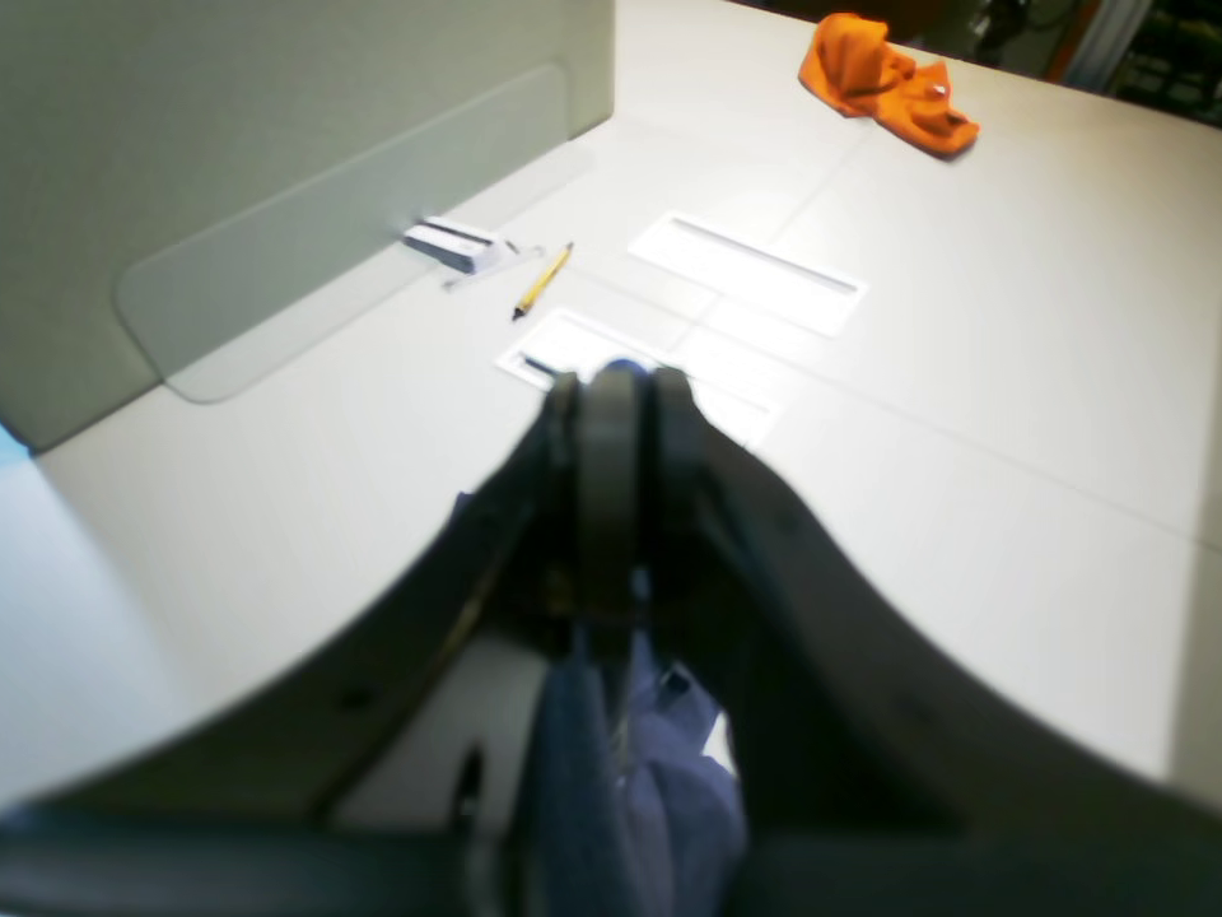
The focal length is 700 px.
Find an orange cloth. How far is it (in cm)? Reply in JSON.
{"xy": [867, 80], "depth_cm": 91.3}
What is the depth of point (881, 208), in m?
0.794
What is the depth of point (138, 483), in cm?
52.1
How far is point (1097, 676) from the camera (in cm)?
46.0
